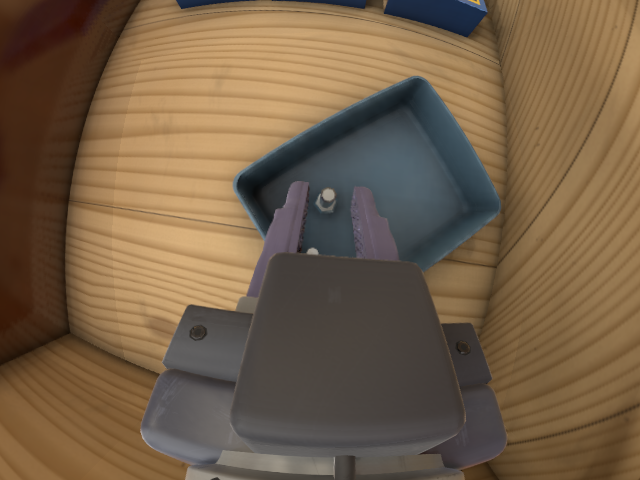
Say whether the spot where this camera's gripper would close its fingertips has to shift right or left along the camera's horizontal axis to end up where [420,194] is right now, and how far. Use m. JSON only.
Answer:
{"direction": "right", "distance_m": 0.078}

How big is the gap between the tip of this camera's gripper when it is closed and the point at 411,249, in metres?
0.090

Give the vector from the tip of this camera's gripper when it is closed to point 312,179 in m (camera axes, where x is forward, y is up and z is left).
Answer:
(0.041, 0.020, 0.013)

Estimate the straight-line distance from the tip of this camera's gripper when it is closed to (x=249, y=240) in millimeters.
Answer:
84

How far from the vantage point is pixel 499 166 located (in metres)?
0.212

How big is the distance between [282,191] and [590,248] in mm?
233

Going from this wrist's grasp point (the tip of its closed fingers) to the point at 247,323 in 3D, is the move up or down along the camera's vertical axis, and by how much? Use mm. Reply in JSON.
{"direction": "down", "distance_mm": 49}

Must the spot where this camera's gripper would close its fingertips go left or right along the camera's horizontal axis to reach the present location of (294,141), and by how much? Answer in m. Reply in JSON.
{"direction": "left", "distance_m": 0.023}

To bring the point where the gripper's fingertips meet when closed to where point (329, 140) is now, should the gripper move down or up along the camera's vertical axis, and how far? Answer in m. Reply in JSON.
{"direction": "up", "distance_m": 0.052}

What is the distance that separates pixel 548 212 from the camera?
152 millimetres

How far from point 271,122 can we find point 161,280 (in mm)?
173

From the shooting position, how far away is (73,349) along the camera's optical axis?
0.190m

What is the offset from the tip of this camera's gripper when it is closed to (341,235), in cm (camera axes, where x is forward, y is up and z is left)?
(4.4, -2.4, -1.0)

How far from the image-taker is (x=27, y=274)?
0.151 metres

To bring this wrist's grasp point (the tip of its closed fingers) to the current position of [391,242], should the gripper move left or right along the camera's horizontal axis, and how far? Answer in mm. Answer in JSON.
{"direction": "right", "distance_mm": 25}

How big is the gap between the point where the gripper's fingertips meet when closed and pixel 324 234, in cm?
5.0

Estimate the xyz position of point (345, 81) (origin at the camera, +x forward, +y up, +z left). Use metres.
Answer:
(0.206, 0.142, -0.023)

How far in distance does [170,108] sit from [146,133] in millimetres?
34

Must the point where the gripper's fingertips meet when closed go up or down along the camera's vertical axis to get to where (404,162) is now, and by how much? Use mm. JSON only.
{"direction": "up", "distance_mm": 37}

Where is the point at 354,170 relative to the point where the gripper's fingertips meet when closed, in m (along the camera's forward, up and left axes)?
(0.041, 0.028, -0.021)
